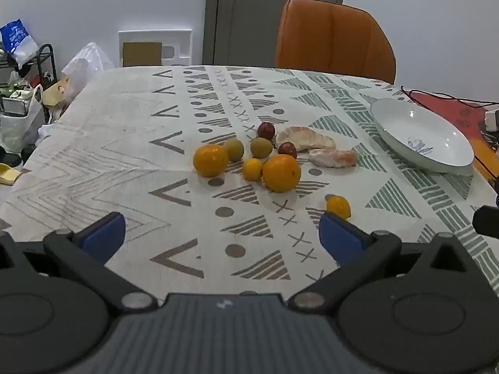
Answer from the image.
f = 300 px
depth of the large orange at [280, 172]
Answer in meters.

About 0.303 m

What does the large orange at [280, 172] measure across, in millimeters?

About 41 mm

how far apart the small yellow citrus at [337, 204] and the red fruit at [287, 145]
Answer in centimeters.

About 10.4 cm

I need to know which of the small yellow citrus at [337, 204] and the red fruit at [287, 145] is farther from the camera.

The red fruit

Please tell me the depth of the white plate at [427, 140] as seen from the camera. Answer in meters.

About 0.425 m

